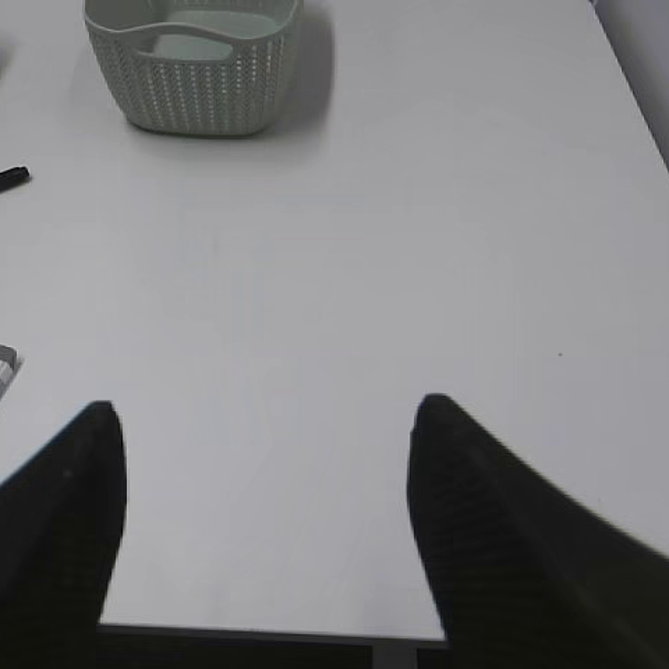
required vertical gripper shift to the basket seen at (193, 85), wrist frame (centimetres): 1.7 up
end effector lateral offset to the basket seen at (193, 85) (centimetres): 4.7 left
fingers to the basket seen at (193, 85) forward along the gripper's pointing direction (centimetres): 40.3
